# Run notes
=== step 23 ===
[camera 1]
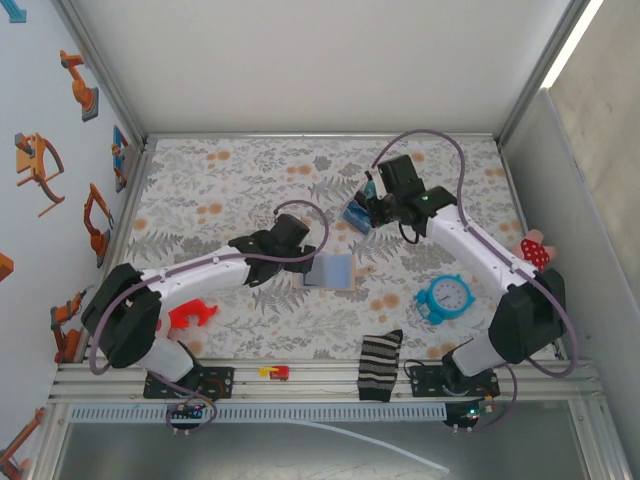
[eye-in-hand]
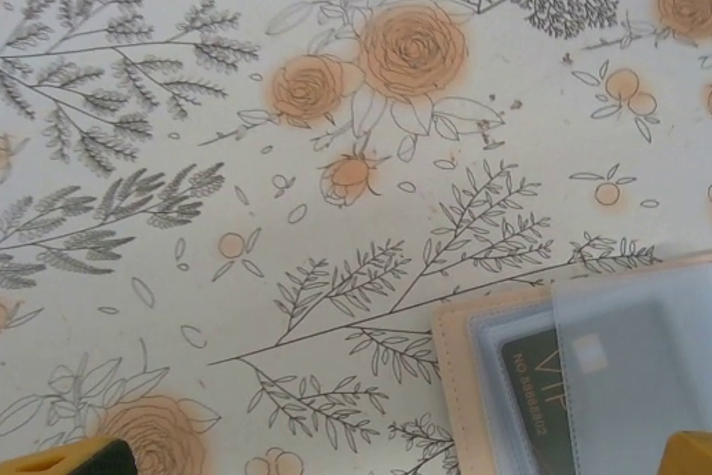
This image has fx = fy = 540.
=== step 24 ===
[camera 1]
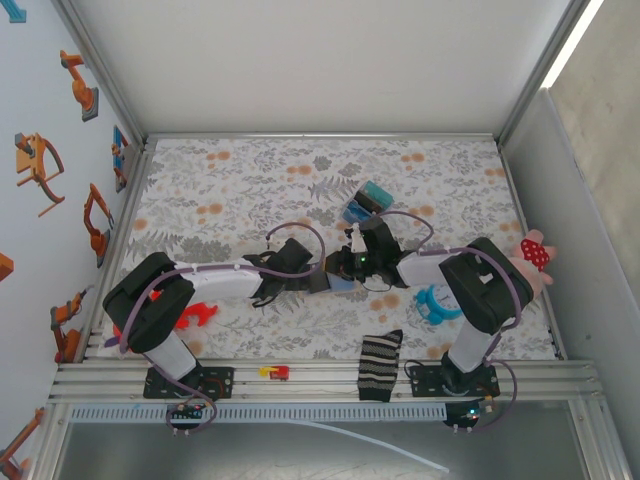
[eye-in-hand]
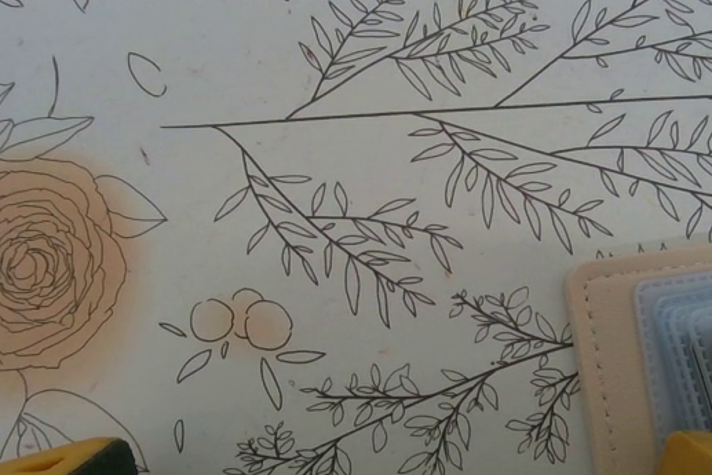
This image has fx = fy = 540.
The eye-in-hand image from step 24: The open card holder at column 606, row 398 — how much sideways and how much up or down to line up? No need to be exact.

0.04 metres right / 0.01 metres up

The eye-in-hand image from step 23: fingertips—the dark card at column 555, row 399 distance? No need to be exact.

0.09 metres

